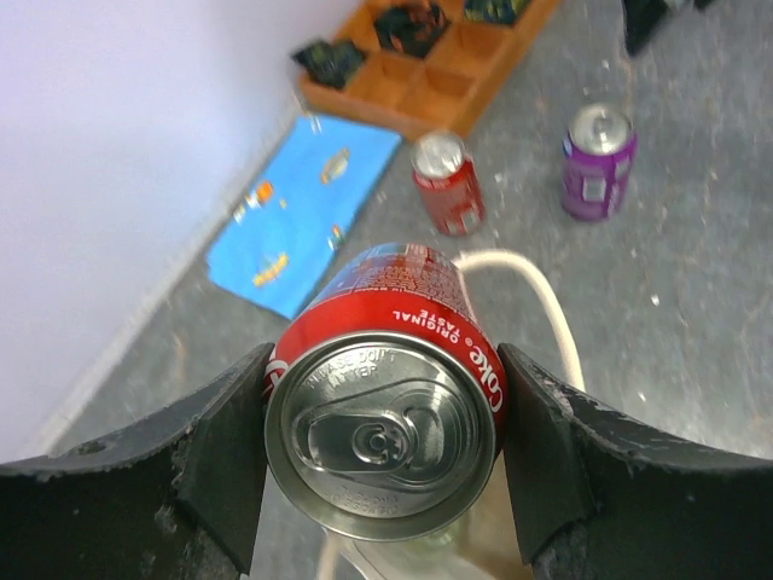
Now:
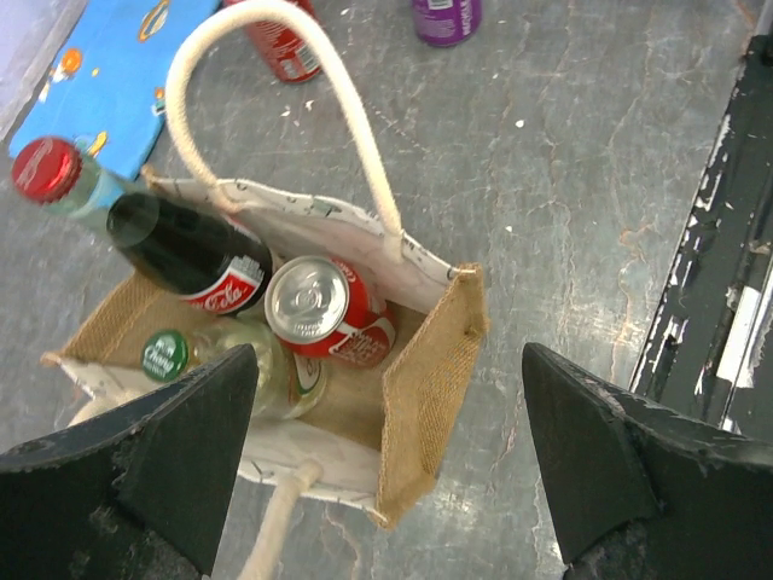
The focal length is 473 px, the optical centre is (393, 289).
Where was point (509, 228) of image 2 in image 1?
[642, 396]
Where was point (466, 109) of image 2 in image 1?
[606, 280]
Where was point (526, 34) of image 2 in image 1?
[663, 219]
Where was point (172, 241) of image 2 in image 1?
hidden
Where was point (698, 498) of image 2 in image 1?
on the gripper
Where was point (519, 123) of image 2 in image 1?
[655, 301]
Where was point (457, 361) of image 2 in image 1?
hidden
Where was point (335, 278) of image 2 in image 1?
hidden
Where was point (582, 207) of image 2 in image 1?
[714, 387]
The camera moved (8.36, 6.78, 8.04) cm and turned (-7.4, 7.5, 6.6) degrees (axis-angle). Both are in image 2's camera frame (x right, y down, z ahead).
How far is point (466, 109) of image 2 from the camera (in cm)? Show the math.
Same point in image 1: (606, 280)
Lens distortion: small
Corrected for the turn = (606, 280) rotated by (7.4, -7.5, -6.6) degrees = (532, 200)
Disparity in y = 200 - 109 = 91 px
Pixels from centre = 200 - 289 = -89 px
Depth = (focal length * move down - pixels from centre * move ahead) / disparity = (473 * 6.78 - (-89) * 8.04) / 91 = (3206.94 - (-715.56)) / 91 = 3922.5 / 91 = 43.1 cm
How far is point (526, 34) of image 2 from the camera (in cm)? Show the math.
Same point in image 1: (663, 219)
Lens distortion: small
Corrected for the turn = (663, 219) rotated by (7.4, -7.5, -6.6) degrees = (580, 135)
Disparity in y = 135 - 34 = 101 px
Pixels from centre = 135 - 289 = -154 px
Depth = (focal length * move down - pixels from centre * move ahead) / disparity = (473 * 6.78 - (-154) * 8.04) / 101 = (3206.94 - (-1238.16)) / 101 = 4445.1 / 101 = 44.0 cm
